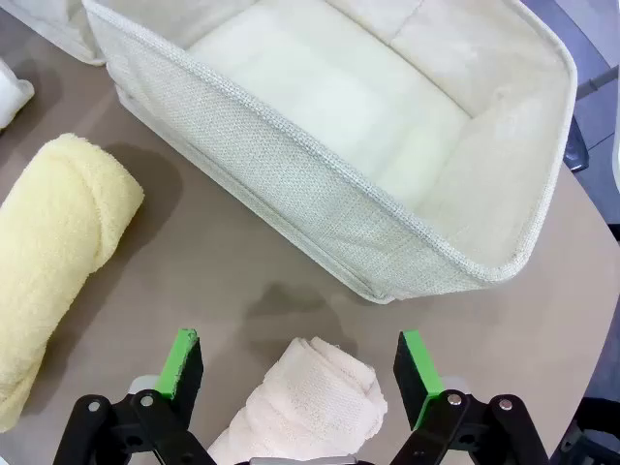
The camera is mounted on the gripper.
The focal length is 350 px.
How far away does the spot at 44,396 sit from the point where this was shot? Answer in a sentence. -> The z-distance from the camera to the spot at 44,396 is 7.7 inches.
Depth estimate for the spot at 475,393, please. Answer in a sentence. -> The distance from the camera to the spot at 475,393 is 10.6 inches.
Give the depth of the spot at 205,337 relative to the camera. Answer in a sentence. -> The distance between the lens and the spot at 205,337 is 9.1 inches.
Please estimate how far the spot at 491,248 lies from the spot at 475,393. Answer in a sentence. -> The Euclidean distance from the spot at 491,248 to the spot at 475,393 measures 7.1 inches.
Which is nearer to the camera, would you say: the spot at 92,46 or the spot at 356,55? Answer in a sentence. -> Measured from the camera, the closer of the spot at 92,46 and the spot at 356,55 is the spot at 92,46.
